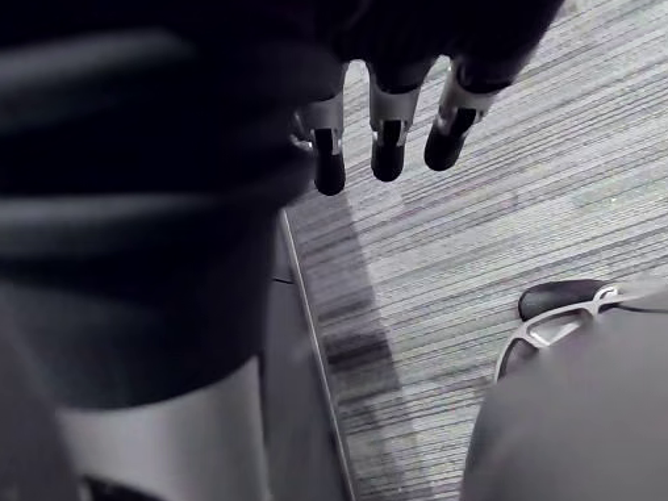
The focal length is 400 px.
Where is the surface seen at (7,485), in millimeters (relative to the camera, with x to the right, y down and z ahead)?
(-123, 88, 147)

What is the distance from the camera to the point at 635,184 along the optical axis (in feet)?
1.755

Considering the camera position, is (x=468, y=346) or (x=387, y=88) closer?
(x=387, y=88)

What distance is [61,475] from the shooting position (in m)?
0.166

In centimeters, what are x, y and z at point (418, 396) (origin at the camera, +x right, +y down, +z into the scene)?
(12.7, 22.0, 59.2)

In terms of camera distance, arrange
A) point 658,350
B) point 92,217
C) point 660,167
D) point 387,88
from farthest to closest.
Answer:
point 660,167, point 658,350, point 387,88, point 92,217

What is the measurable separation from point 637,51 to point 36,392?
0.762m

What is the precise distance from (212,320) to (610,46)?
0.732 m

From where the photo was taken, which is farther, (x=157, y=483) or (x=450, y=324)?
(x=450, y=324)

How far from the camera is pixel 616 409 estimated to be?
0.135 m

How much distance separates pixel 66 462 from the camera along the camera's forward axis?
6.71 inches

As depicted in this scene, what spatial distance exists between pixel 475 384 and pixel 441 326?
0.093 metres

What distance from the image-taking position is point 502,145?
0.607 m

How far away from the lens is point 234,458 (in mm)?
66

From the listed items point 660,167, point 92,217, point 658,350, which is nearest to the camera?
point 92,217

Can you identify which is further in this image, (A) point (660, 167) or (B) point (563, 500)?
(A) point (660, 167)

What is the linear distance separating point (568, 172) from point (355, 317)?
382mm

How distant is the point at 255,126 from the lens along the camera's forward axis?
5.2cm

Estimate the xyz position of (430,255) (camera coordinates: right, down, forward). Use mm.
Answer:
(151, 8, 619)

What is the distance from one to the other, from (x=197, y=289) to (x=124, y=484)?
0.036m

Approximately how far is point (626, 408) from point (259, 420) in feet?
0.428

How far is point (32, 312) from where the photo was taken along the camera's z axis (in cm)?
4.9

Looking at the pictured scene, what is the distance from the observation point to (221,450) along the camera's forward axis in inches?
2.50
